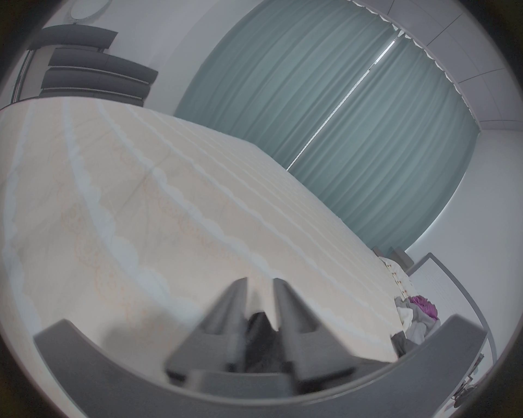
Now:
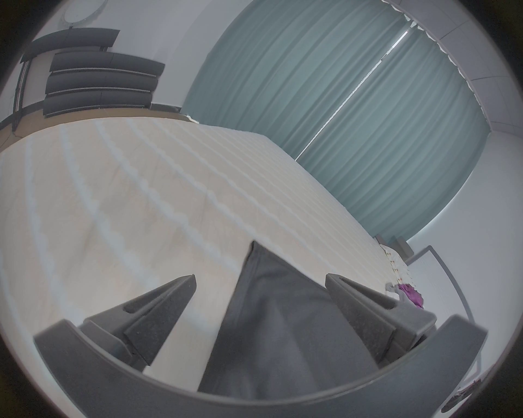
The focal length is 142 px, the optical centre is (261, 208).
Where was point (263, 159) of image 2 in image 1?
[250, 159]
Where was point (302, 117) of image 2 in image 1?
[293, 126]
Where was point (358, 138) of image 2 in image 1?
[351, 147]
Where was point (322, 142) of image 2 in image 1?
[315, 151]
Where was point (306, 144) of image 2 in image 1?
[298, 154]
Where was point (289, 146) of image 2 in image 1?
[281, 156]
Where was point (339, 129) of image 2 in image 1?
[331, 137]
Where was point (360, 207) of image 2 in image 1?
[357, 217]
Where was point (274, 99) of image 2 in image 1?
[265, 109]
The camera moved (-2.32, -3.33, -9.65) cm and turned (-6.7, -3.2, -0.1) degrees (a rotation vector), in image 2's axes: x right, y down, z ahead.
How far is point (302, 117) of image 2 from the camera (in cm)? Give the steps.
In image 1: (293, 126)
Lens distortion: too large to triangulate
Depth by eye ≈ 120.7 cm
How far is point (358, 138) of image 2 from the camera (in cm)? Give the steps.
In image 1: (351, 147)
Lens distortion: too large to triangulate
Depth by eye ≈ 110.2 cm
